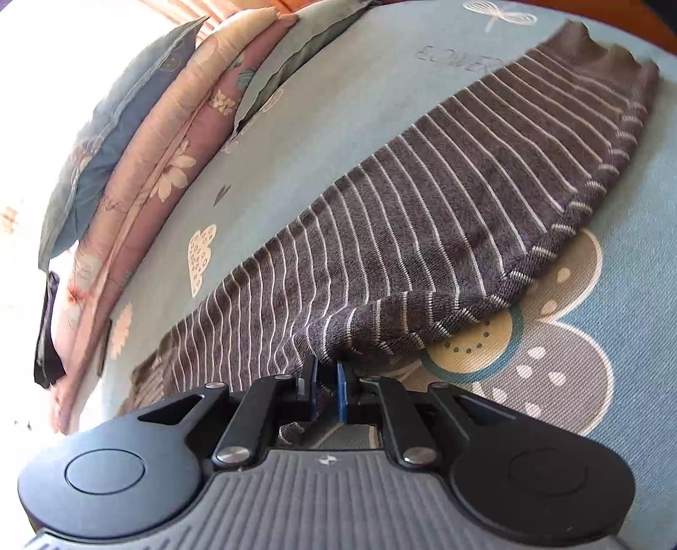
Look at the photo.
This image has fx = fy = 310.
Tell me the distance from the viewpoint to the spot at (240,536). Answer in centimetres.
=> Maybe 3.6 centimetres.
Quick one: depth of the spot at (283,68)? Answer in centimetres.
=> Approximately 51.2 centimetres.
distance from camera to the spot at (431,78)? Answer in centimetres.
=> 23.0 centimetres.
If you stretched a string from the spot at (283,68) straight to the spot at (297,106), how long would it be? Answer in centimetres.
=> Somewhere around 20.9 centimetres.
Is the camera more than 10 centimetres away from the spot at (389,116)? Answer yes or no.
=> Yes
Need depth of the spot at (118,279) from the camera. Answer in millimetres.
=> About 734 millimetres.
